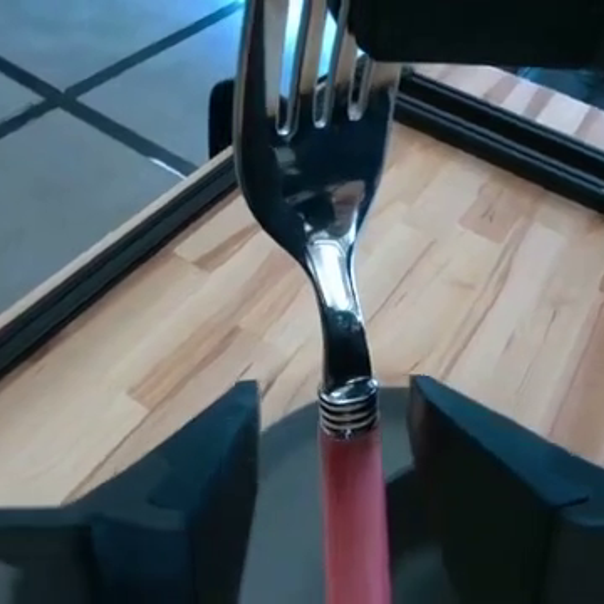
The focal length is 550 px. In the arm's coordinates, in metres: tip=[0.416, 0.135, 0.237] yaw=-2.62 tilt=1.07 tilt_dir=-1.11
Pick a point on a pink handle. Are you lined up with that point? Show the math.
Pink handle: pixel (354, 494)
Spot straight below the gripper: (327, 411)
Offset right in the picture ≈ 0.007 m
Offset up in the picture ≈ -0.011 m
Picture right, in the arm's axes = (cos(yaw), sin(yaw)) = (cos(-2.62), sin(-2.62)) = (-0.867, -0.498)
Picture up, in the arm's axes = (-sin(yaw), cos(yaw)) = (0.498, -0.867)
Move = offset right * picture right + offset up * picture up = 0.007 * (-0.867, -0.498) + (-0.011) * (0.498, -0.867) = (-0.012, 0.006) m
Target = tip + move = (0.416, 0.135) + (-0.012, 0.006) = (0.404, 0.141) m
Length of the move = sqrt((-0.012)^2 + 0.006^2) = 0.013 m
Lined up (within 0.02 m)? 0.013 < 0.02, so yes
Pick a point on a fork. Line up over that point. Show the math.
Fork: pixel (311, 136)
Spot straight below the gripper: (327, 411)
Offset right in the picture ≈ -0.007 m
Offset up in the picture ≈ 0.044 m
Picture right, in the arm's axes = (cos(yaw), sin(yaw)) = (cos(-2.62), sin(-2.62)) = (-0.867, -0.498)
Picture up, in the arm's axes = (-sin(yaw), cos(yaw)) = (0.498, -0.867)
Move = offset right * picture right + offset up * picture up = -0.007 * (-0.867, -0.498) + 0.044 * (0.498, -0.867) = (0.028, -0.035) m
Target = tip + move = (0.416, 0.135) + (0.028, -0.035) = (0.444, 0.100) m
Length of the move = sqrt(0.028^2 + (-0.035)^2) = 0.045 m
Already lined up (within 0.02 m)? 0.045 >= 0.02, so no
